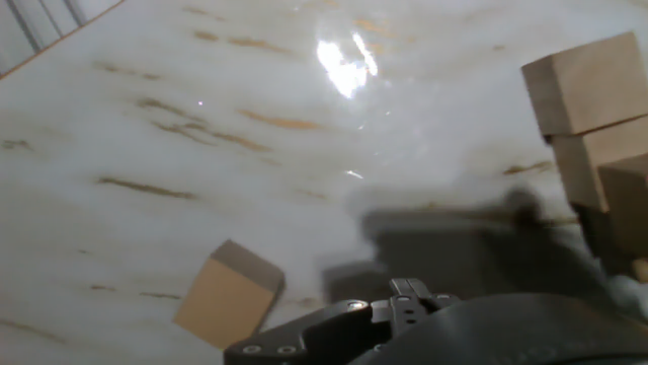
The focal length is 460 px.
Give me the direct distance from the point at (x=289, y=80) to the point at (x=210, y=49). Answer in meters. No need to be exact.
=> 0.07
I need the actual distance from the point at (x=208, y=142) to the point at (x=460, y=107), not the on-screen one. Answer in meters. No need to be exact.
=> 0.22
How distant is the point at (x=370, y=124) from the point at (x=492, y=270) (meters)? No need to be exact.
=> 0.16
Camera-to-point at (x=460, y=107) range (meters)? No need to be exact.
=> 0.38
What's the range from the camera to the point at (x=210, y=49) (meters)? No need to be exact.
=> 0.39
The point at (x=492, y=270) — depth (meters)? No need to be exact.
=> 0.39
